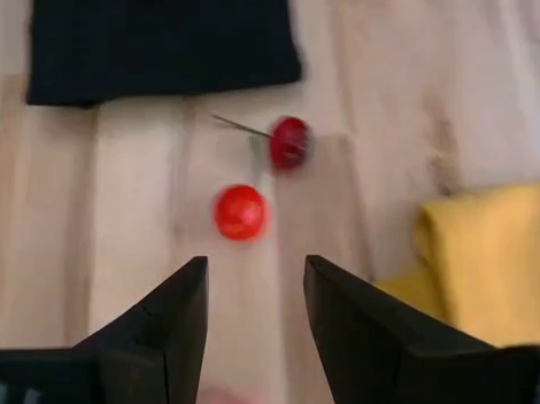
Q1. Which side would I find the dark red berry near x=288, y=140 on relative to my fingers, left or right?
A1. Right.

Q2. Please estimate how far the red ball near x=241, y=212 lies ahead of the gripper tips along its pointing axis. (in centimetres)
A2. 5.6 centimetres.

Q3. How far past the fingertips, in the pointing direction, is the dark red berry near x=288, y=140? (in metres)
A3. 0.070 metres.

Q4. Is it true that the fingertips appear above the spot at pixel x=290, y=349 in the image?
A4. Yes.

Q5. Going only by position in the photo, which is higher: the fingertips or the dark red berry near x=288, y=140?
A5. The dark red berry near x=288, y=140.

